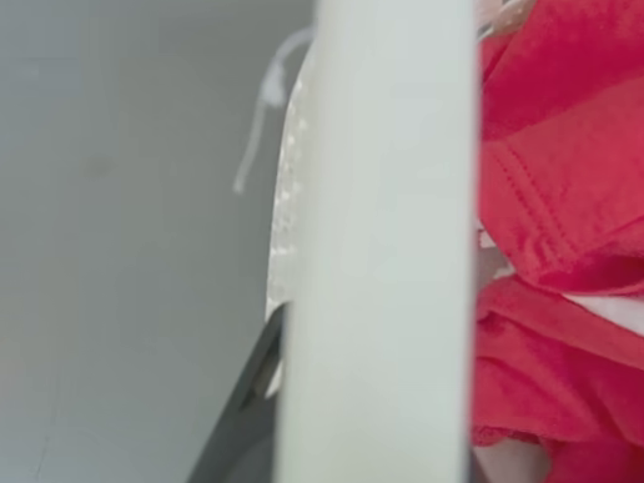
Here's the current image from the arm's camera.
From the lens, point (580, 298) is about 14.3cm away.
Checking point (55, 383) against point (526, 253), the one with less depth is point (526, 253).
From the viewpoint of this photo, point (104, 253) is 19.5cm away.
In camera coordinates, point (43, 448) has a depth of 18.9cm.
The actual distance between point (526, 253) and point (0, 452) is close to 16.7cm.
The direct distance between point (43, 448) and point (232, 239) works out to 9.1cm.
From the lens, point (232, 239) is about 20.7cm away.
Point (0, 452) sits 18.5cm from the camera.
